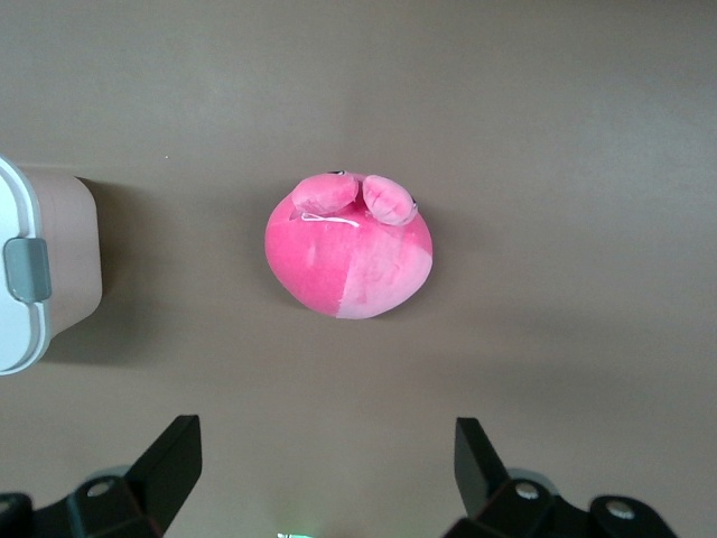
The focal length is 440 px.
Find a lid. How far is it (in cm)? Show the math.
Location: (26, 333)
Edge pixels: (25, 177), (25, 367)
Size in pixels = 367 − 177 = 190 px
Actual size ≈ 20.2 cm
Distance = focal length × actual size / size in pixels = 440 × 20.2 / 190 = 46.8 cm
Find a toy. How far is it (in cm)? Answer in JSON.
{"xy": [350, 247], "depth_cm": 42.6}
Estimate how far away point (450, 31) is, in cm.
50.5
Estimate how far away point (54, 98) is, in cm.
54.3
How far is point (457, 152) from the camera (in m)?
0.53
